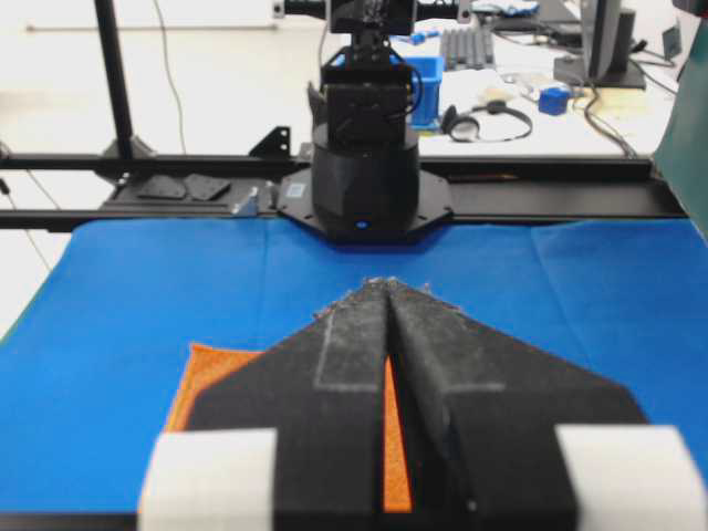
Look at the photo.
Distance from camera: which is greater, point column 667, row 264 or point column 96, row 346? point column 667, row 264
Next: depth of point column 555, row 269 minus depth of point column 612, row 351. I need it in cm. 10.4
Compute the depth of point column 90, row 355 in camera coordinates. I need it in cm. 57.9
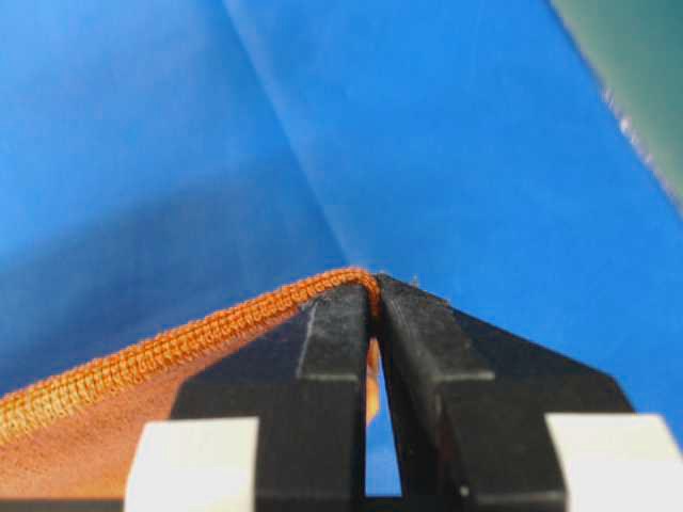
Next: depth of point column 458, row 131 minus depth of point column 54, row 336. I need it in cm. 5.0
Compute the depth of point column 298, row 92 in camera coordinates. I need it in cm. 36.7
